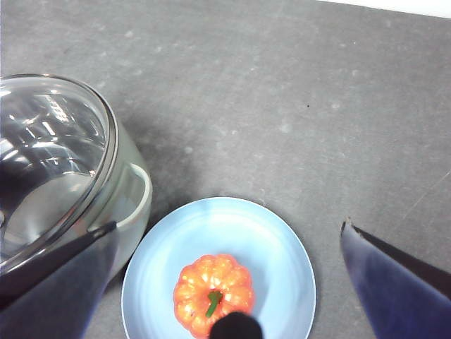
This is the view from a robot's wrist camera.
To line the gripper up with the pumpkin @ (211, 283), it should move one inch left and five inches down.
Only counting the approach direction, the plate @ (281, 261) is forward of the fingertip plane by seven inches.
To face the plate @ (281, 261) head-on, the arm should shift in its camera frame down.
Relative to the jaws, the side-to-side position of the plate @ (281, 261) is two inches right.
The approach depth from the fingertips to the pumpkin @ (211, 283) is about five inches.
